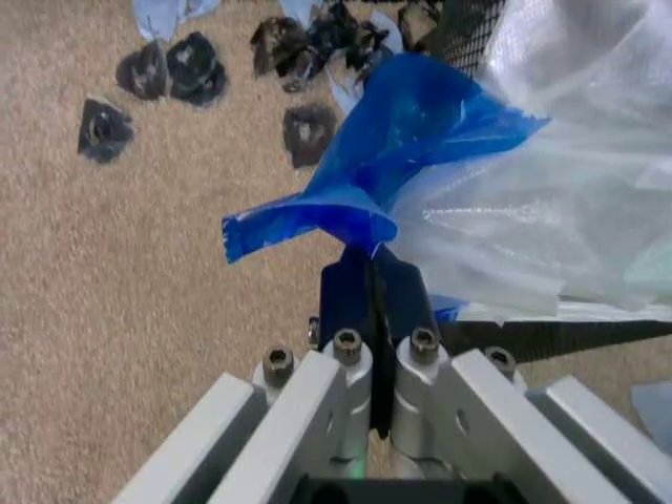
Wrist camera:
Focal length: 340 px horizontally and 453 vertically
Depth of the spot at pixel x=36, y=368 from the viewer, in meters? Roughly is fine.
0.30 meters, roughly.
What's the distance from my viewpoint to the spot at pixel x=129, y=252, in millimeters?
The camera is 334 millimeters from the spot at pixel x=129, y=252.
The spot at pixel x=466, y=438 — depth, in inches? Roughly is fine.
That's 3 inches.
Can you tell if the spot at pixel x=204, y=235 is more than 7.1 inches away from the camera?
Yes
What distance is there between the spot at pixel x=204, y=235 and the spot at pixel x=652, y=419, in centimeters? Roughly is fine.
Looks like 46 centimeters.
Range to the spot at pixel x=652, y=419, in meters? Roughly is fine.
Roughly 0.33 meters.
